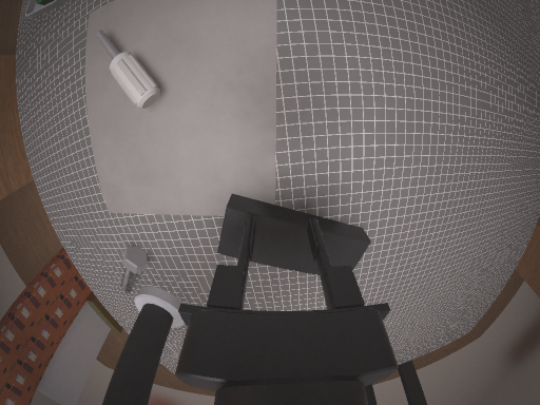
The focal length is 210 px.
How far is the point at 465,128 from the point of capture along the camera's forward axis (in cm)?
16.4

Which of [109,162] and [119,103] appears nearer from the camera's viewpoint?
[119,103]

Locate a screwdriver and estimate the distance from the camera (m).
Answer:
(130, 75), 0.128 m

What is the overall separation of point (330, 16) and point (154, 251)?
0.323 meters

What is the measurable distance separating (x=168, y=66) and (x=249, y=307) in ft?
1.031

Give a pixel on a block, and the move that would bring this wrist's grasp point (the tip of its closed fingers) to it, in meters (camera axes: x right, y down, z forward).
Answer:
(288, 236), offset (0.007, 0.014, 0.019)

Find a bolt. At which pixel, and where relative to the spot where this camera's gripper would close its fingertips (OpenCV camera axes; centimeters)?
[135,265], offset (-17.4, 5.9, 4.3)

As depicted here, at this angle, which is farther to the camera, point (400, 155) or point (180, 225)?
point (180, 225)

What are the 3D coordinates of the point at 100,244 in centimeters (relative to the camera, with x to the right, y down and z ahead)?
(-25.3, 6.2, 24.2)

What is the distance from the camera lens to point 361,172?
7.63 inches

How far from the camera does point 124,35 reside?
129 mm

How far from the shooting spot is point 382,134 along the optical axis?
17.6cm

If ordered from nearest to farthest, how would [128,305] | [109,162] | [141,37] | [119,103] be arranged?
[141,37] → [119,103] → [109,162] → [128,305]

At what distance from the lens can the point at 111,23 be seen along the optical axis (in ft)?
0.391

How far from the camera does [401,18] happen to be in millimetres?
121

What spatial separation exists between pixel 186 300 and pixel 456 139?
424mm

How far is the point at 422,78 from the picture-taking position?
5.80 inches

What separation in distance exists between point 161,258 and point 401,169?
0.304m

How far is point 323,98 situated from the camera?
0.165 meters

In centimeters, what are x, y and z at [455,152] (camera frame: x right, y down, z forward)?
(21.8, -5.9, 17.8)
